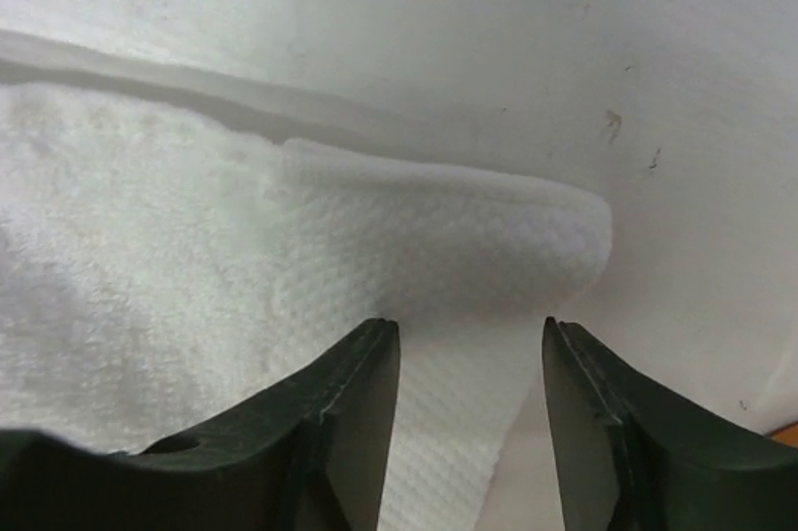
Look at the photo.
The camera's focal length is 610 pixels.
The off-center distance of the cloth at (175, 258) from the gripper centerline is 6 centimetres to the left.
